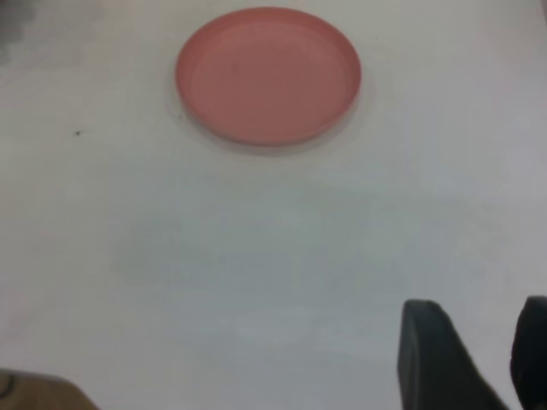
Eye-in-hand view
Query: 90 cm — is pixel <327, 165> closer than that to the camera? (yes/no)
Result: yes
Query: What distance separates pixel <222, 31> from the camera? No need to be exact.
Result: I'd estimate 62 cm.
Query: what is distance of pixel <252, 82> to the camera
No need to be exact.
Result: Approximately 58 cm.
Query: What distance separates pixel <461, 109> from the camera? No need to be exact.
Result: The camera is 57 cm from pixel <461, 109>.
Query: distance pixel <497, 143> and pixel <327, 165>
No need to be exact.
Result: Approximately 18 cm.
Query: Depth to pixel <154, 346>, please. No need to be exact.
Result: The camera is 43 cm from pixel <154, 346>.
